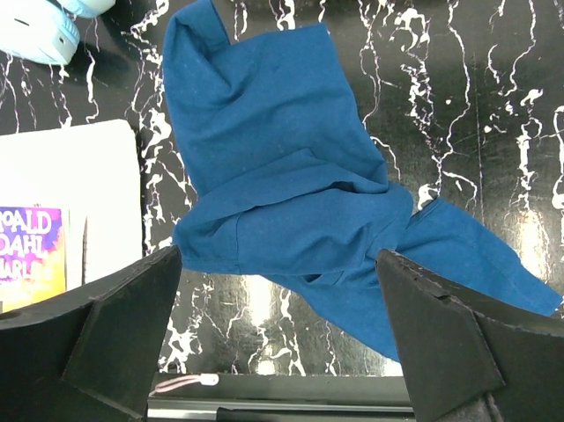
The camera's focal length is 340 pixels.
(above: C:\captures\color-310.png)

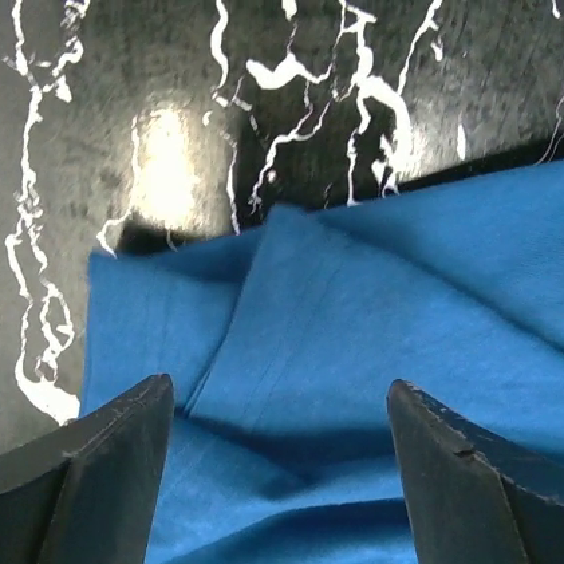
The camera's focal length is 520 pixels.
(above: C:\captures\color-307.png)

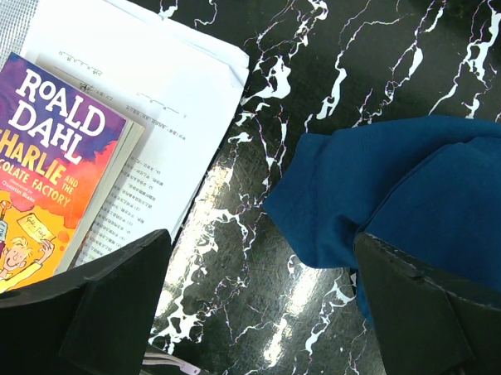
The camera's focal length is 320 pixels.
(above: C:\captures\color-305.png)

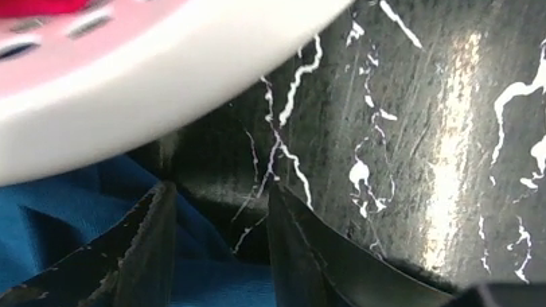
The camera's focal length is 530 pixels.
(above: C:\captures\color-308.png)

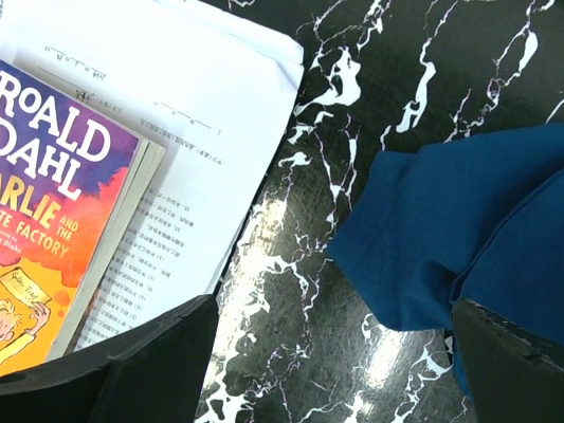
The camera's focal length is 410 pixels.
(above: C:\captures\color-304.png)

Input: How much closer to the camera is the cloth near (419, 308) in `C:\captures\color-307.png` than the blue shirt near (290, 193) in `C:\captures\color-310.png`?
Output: 5 inches
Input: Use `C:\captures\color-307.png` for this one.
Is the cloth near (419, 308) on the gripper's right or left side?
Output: Right
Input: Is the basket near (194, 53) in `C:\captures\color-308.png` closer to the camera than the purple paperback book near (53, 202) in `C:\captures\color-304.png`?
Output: Yes
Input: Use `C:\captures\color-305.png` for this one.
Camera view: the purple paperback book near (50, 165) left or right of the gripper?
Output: Left
